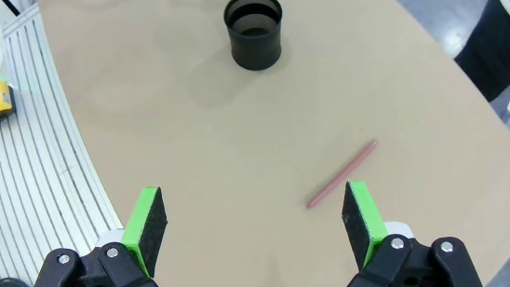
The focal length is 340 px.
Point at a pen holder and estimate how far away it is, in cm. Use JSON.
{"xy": [253, 13], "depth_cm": 50.7}
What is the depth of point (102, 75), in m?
0.56
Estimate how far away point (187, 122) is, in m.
0.51
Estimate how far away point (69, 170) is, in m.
0.63
